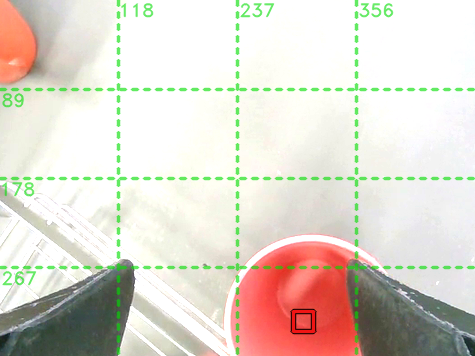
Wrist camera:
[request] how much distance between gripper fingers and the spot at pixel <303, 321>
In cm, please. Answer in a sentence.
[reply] The Euclidean distance from the gripper fingertips to the spot at pixel <303, 321> is 12.4 centimeters.
